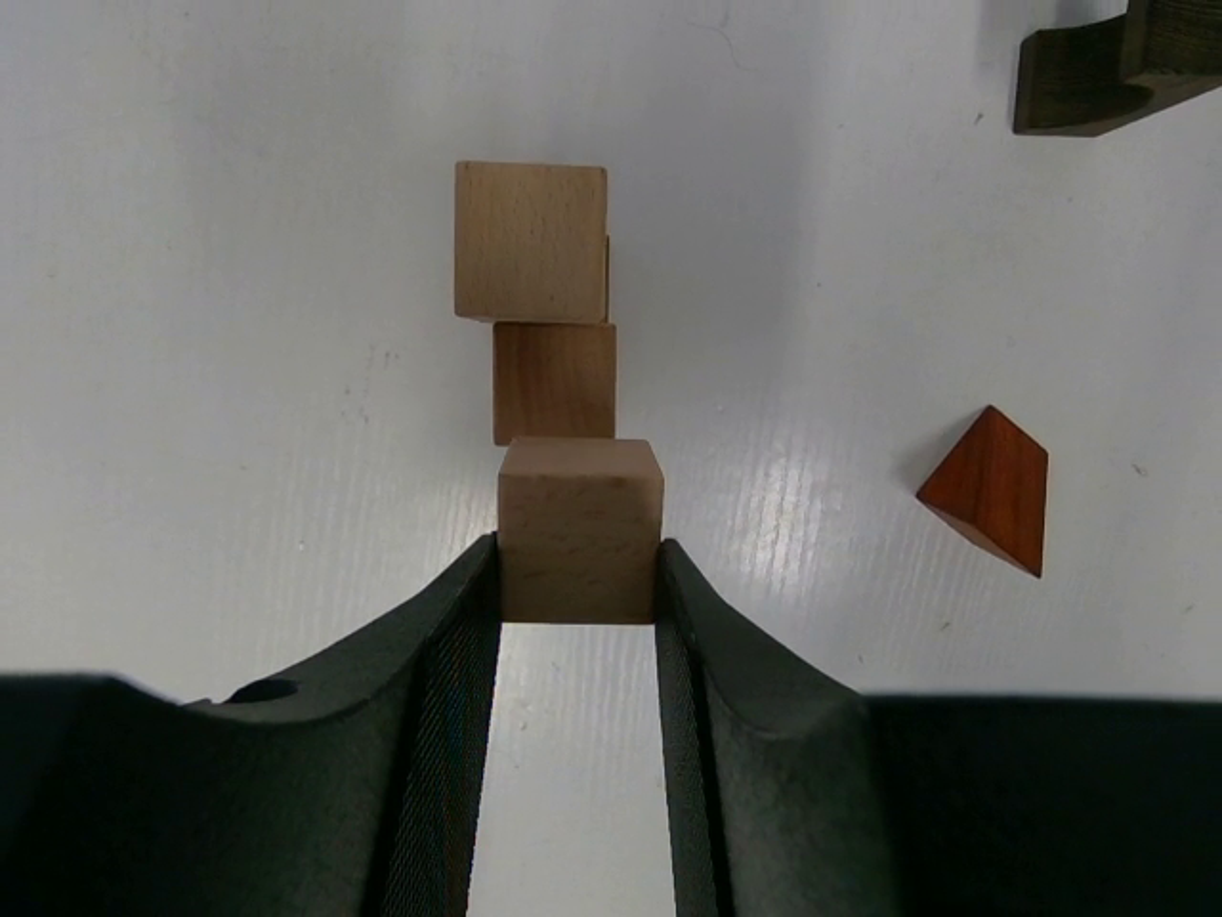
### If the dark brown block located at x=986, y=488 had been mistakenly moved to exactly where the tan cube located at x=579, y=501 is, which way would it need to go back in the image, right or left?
right

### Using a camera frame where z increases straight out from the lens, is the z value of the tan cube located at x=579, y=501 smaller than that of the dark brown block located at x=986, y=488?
yes

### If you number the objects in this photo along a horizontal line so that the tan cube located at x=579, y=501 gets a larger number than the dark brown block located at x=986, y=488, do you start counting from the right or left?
right

